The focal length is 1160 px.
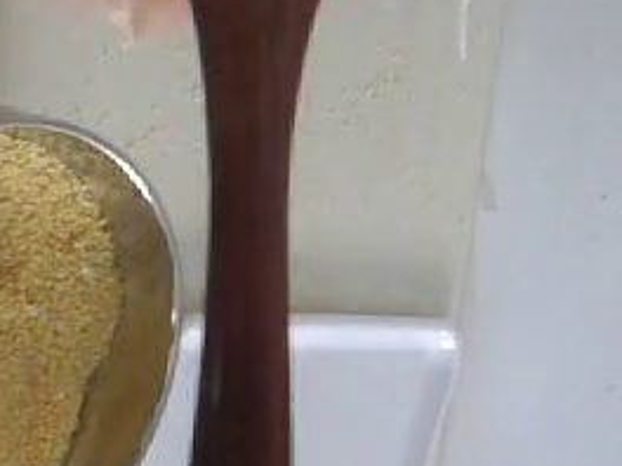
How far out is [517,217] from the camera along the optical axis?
2.042 ft

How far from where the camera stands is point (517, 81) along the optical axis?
60.7 centimetres

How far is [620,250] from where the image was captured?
1.931ft

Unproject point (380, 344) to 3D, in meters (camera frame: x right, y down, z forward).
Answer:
(0.035, 0.056, 0.578)

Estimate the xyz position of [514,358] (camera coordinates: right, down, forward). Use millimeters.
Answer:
(111, 69, 640)

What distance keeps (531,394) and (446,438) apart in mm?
62

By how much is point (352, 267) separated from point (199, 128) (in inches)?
5.56

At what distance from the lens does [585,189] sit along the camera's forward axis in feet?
1.950

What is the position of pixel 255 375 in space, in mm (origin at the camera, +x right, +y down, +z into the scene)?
(-5, 13, 106)

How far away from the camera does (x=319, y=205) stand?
51.0 centimetres

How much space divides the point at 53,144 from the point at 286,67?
0.638 feet

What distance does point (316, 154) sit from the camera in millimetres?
499

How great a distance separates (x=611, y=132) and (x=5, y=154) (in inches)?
14.15

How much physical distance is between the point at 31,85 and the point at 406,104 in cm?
23.1

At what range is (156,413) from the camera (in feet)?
1.104

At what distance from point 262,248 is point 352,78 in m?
0.402

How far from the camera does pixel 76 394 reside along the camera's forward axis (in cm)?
34.0

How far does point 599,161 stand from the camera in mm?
587
